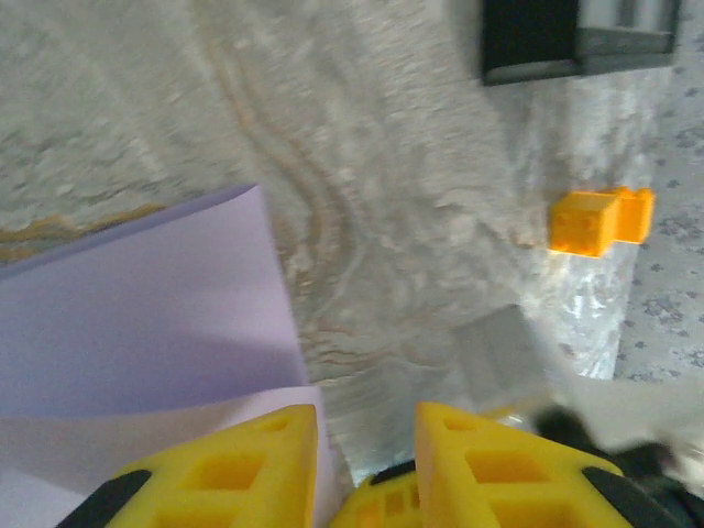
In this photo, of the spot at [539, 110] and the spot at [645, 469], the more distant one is the spot at [539, 110].
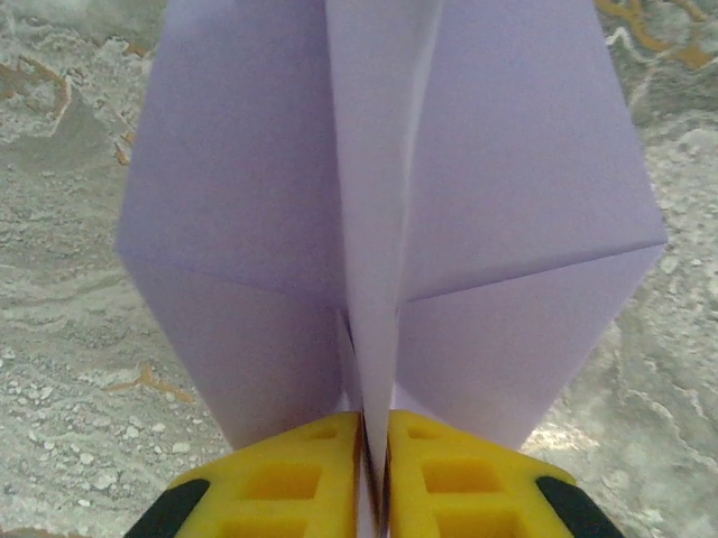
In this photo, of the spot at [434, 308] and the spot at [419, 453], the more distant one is the spot at [434, 308].
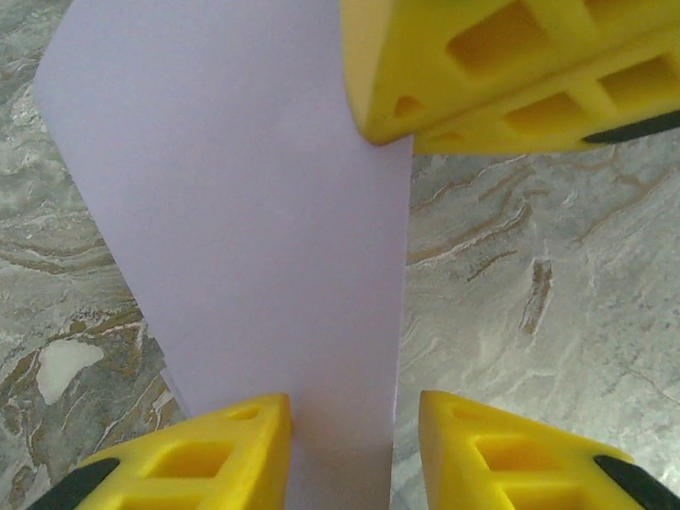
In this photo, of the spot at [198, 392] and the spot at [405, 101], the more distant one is the spot at [198, 392].
